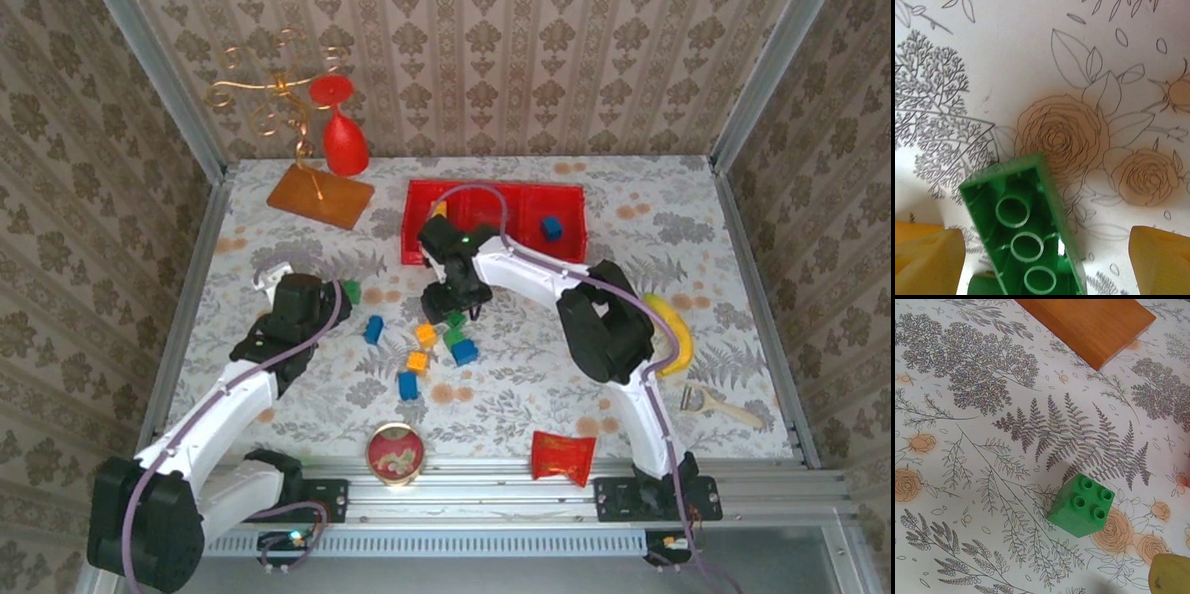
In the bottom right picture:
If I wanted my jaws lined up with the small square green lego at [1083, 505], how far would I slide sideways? right 52 mm
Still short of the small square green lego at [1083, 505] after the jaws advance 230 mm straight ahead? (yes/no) no
